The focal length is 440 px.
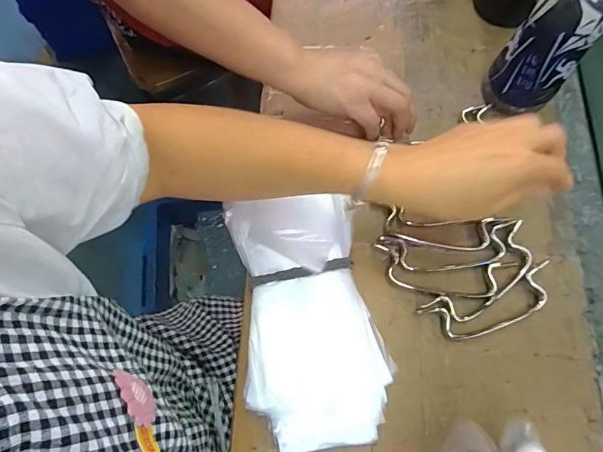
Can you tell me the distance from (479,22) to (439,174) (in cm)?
30.4

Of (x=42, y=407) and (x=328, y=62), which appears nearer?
(x=42, y=407)

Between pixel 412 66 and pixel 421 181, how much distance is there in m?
0.237

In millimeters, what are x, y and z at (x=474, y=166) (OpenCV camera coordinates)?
(122, -42, 315)

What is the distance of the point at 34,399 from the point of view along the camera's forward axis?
0.659 feet

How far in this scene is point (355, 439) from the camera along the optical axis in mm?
370

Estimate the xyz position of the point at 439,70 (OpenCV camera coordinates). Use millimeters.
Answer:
(156, -177, 501)

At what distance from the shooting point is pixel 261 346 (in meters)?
0.391

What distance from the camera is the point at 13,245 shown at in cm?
23.0

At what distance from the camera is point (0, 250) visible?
223mm

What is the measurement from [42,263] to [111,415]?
96 millimetres

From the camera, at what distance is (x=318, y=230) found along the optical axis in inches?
16.26

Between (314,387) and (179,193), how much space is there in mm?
205

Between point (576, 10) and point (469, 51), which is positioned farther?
point (469, 51)

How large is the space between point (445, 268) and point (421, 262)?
0.077ft

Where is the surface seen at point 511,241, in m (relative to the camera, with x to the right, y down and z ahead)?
(0.199, 0.015, 0.425)

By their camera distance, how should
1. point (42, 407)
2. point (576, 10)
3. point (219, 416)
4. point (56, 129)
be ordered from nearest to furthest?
1. point (42, 407)
2. point (56, 129)
3. point (576, 10)
4. point (219, 416)

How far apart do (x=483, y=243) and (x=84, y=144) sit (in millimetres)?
355

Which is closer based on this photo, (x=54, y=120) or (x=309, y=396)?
(x=54, y=120)

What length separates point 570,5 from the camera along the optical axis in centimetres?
35.2

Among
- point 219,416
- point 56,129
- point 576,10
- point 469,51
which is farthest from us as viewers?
point 469,51

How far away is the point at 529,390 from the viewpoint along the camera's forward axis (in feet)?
1.288

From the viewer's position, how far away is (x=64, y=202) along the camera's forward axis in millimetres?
259
